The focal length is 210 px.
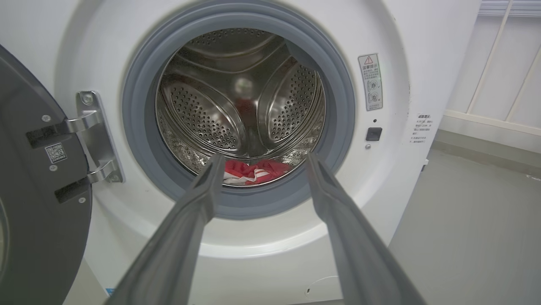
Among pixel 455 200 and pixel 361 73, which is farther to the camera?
pixel 455 200

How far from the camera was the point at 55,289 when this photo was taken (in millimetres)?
242

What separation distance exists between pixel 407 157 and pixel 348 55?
19.3 centimetres

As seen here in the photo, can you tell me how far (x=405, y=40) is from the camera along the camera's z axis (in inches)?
9.97

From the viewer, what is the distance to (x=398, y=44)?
26.0 cm

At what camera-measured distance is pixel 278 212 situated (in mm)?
379

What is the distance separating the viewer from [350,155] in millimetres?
345

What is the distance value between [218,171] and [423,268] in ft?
2.637

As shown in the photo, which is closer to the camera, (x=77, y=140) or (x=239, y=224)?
(x=77, y=140)

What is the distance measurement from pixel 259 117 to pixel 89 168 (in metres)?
0.509

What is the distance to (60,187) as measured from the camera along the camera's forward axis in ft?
0.764

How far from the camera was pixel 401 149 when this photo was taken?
32.4cm

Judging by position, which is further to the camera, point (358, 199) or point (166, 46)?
point (358, 199)

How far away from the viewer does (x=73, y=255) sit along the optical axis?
0.259 metres

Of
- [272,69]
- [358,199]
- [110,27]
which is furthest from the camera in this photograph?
[272,69]

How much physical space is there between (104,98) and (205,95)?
41.0 cm

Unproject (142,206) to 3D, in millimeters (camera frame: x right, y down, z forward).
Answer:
(-218, 103, 345)

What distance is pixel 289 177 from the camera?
0.418 m

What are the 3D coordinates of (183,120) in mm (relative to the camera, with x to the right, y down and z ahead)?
(-289, -83, 680)

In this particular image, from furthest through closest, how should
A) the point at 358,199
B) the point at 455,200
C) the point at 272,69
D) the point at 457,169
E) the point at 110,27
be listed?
the point at 457,169
the point at 455,200
the point at 272,69
the point at 358,199
the point at 110,27

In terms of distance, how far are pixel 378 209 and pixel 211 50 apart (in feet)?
1.921

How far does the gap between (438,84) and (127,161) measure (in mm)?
467

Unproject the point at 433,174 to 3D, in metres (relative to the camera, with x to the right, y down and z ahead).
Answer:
(0.868, 0.156, 1.081)
